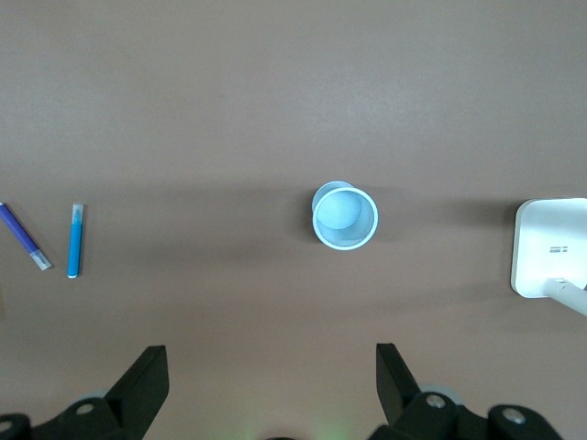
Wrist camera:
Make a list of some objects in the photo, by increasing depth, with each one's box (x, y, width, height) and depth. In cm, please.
white plastic device: [511, 198, 76, 117]; 58.6 cm
light blue cup: [312, 181, 66, 69]; 58.6 cm
blue marker: [0, 203, 51, 67]; 58.9 cm
blue marker: [67, 204, 16, 75]; 59.6 cm

